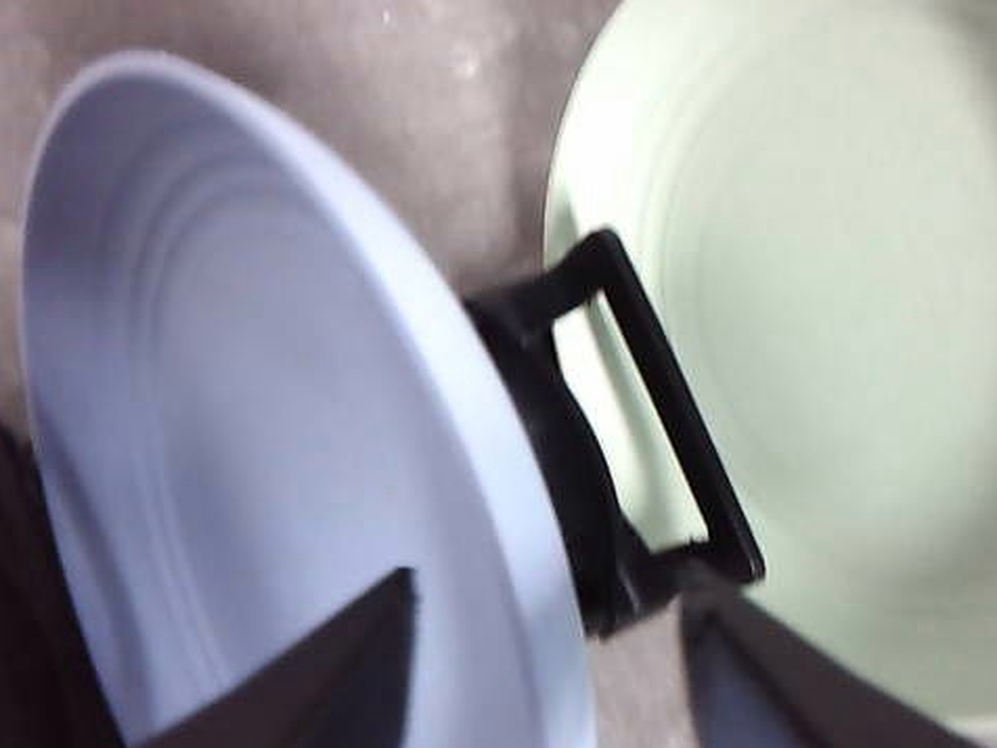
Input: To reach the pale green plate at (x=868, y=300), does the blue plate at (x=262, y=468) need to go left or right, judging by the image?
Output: right
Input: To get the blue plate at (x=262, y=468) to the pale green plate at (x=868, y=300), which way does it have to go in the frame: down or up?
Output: up
